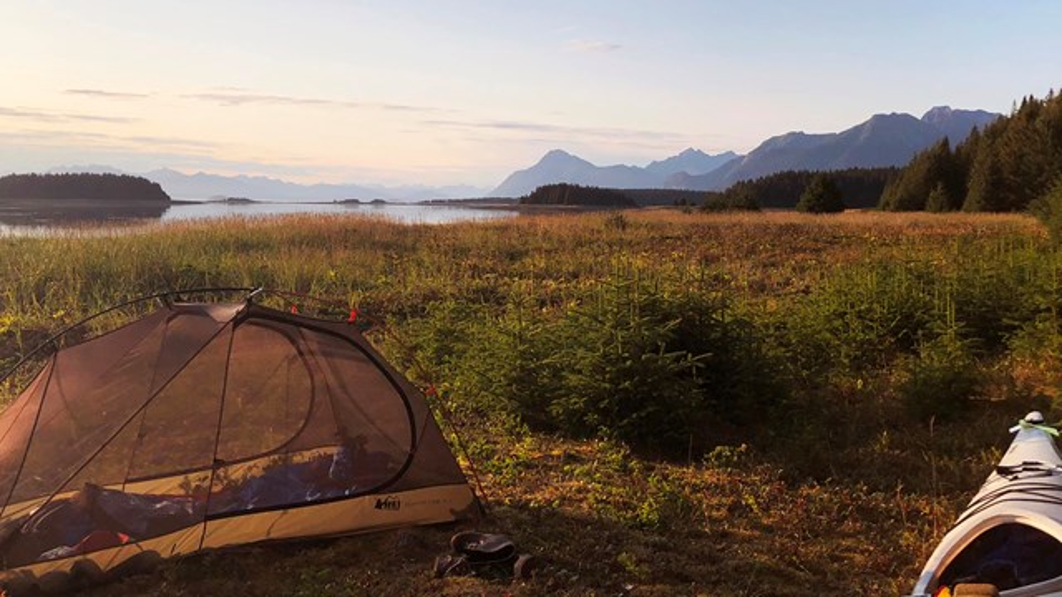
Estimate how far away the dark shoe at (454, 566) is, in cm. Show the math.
Edges: (433, 568), (469, 564)
Real span across the line of sight: about 21.1 cm
Span in the image = sqrt((469 - 433)^2 + (568 - 564)^2) = 36 px
Focal length: about 710 px
Depth = focal length * real span / span in the image = 710 * 21.1 / 36 = 416.1 cm
